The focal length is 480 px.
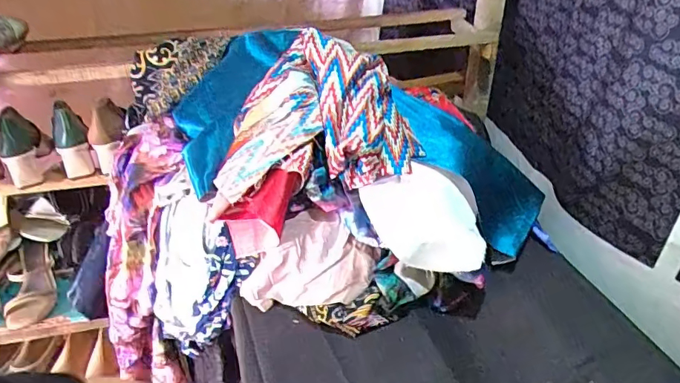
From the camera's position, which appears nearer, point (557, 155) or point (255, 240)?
point (255, 240)

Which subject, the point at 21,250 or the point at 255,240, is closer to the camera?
the point at 255,240

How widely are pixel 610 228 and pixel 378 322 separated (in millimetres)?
454

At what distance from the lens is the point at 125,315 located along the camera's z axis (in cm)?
75.0

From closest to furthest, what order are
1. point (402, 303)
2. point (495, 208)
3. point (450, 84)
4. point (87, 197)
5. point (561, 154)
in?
point (402, 303) → point (495, 208) → point (561, 154) → point (87, 197) → point (450, 84)

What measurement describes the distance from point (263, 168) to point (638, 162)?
55.6 centimetres

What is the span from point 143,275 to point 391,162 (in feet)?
1.36

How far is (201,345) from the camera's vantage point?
2.370ft

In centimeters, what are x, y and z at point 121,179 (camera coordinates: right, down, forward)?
(-33.8, -1.9, 74.2)

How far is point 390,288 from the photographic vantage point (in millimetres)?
595

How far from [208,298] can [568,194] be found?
639 millimetres

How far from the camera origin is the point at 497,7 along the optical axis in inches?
43.22

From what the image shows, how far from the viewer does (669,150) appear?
0.68 meters

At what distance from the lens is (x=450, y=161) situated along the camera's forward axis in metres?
0.66

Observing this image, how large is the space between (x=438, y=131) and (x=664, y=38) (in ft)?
1.06

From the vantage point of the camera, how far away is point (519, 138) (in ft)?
3.44

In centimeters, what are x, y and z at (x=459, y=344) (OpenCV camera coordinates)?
(14.7, 18.7, 58.9)

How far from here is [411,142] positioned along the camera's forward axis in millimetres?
651

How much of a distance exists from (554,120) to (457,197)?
1.487 ft

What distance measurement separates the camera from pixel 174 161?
0.69 m

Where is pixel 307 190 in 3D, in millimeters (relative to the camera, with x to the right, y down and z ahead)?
(-42, -1, 629)

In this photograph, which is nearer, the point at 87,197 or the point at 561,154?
the point at 561,154

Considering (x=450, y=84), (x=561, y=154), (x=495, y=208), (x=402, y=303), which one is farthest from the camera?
(x=450, y=84)
